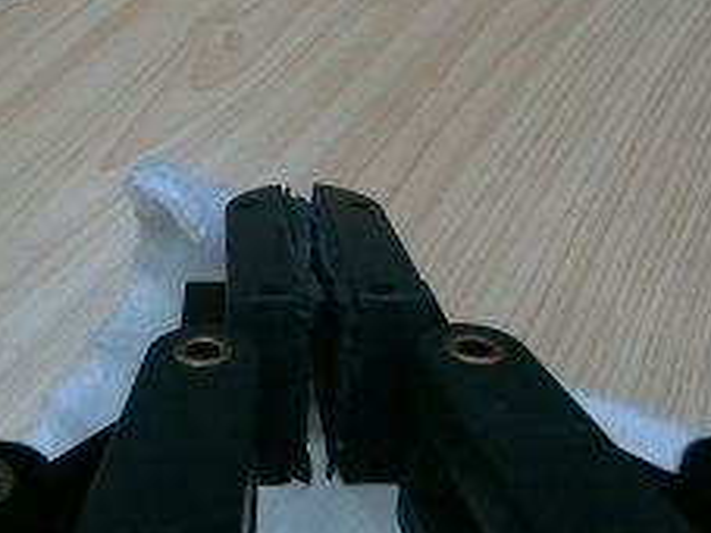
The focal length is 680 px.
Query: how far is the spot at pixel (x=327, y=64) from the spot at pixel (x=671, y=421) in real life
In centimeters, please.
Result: Somewhere around 13.6cm.
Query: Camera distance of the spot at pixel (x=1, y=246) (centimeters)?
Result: Roughly 16.7cm from the viewpoint.
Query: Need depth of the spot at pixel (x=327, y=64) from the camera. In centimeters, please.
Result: About 21.4cm.
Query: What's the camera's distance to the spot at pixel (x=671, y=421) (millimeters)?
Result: It's roughly 167mm from the lens.
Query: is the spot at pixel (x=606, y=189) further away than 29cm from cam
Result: No
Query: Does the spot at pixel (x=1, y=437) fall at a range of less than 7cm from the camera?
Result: No
